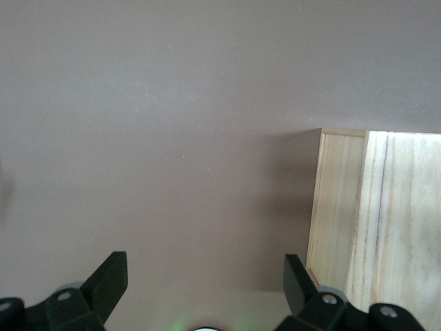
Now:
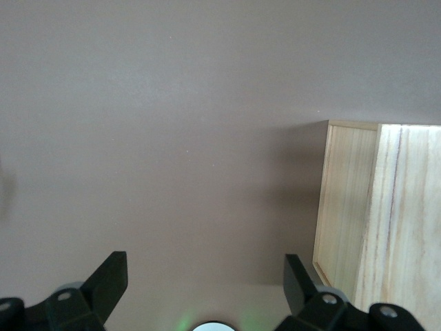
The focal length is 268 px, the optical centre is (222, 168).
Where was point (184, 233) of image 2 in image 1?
[179, 237]
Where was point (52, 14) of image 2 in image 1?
[57, 23]
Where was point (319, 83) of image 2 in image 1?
[312, 93]
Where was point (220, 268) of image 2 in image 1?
[214, 273]
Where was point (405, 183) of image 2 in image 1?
[392, 188]
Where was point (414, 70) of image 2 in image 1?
[403, 81]
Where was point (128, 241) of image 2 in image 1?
[124, 244]
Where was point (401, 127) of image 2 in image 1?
[387, 134]
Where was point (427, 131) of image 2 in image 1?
[412, 138]
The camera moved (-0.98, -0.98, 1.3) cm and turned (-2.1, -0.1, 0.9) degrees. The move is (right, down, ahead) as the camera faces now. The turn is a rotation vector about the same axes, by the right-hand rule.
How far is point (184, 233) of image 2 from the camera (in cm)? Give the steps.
In image 1: (179, 237)
Lens distortion: small
Corrected for the turn = (179, 237) rotated by (2.1, 0.1, -0.9) degrees = (181, 227)
Shift in y = 227 - 233 = -6 px, too small to triangulate
Depth ~ 64.3 cm
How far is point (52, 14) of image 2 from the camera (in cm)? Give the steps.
In image 1: (57, 23)
Lens distortion: small
Corrected for the turn = (57, 23) rotated by (2.1, 0.1, -0.9) degrees = (52, 13)
Shift in y = 13 - 14 = -1 px, too small to triangulate
Depth ~ 55.4 cm
